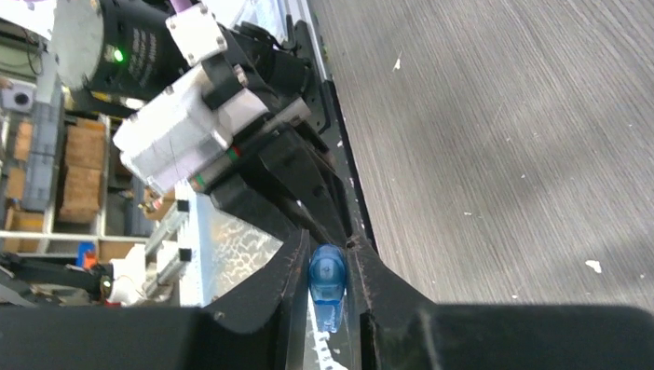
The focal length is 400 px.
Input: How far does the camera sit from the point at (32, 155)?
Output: about 332.9 centimeters
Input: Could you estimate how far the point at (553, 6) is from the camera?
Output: about 31.6 centimeters
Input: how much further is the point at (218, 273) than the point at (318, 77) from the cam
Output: about 18.2 centimeters
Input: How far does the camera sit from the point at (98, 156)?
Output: about 373.6 centimeters
